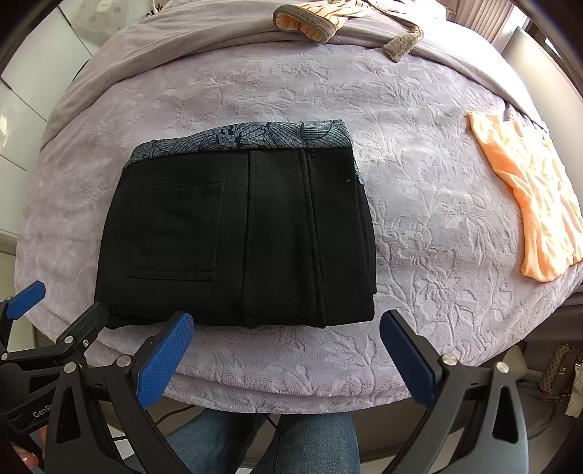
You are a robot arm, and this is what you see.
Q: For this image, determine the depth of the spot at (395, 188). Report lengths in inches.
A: 9.2 in
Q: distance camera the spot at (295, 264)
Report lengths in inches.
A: 6.7 in
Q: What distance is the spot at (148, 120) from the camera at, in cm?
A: 27.7 cm
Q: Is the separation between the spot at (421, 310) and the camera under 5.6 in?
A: no
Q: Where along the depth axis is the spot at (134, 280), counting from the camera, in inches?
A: 6.6 in
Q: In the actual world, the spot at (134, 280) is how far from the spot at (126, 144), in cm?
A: 25.3 cm
